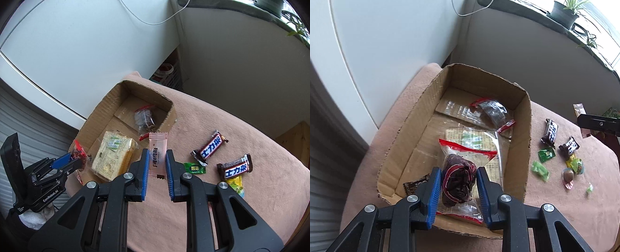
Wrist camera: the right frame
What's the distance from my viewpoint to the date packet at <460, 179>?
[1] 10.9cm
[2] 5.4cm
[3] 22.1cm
[1]
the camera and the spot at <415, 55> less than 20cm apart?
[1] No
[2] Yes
[1]
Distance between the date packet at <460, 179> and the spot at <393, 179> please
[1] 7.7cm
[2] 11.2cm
[2]
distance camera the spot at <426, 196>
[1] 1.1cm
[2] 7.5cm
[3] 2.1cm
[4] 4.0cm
[2]
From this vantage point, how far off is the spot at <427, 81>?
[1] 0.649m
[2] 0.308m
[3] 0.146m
[2]
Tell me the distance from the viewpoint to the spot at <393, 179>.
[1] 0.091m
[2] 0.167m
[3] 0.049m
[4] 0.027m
[2]
